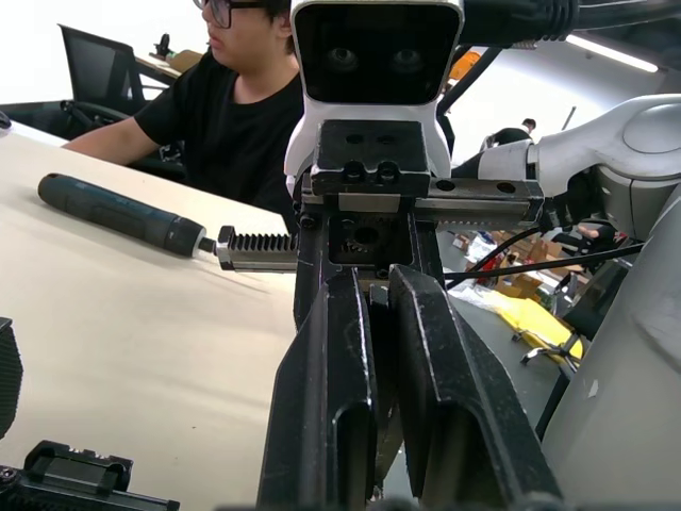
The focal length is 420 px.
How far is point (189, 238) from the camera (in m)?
0.447
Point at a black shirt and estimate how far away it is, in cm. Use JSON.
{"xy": [229, 118], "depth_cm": 88.6}
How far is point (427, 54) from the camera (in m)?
0.122
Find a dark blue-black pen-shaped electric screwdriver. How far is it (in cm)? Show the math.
Location: (116, 213)
Endpoints: (40, 183), (199, 243)
Apparent size = sqrt((199 - 40)^2 + (243 - 183)^2) = 170 px
Actual size ≈ 18.0 cm
Depth = focal length * actual size / apparent size = 420 * 18.0 / 170 = 44.5 cm
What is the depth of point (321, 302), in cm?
7.4
